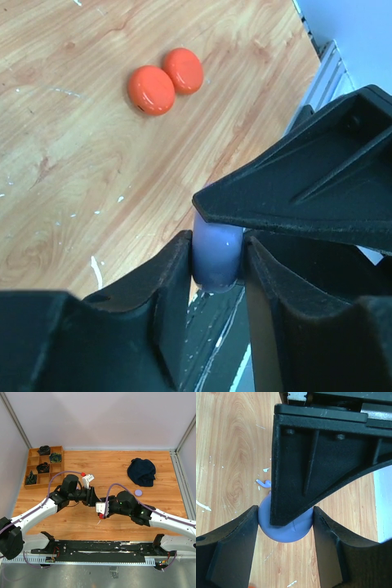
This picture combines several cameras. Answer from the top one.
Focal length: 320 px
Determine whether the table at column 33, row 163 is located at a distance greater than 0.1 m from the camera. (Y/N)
Y.
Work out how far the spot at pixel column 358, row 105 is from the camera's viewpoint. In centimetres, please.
Roughly 12.4 cm.
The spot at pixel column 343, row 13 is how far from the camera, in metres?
Roughly 0.601 m.
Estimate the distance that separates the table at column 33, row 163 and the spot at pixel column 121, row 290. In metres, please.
Roughly 0.218 m.
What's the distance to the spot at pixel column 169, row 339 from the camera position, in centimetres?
Roughly 8.1 cm.
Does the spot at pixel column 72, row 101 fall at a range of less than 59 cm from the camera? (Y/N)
Y.
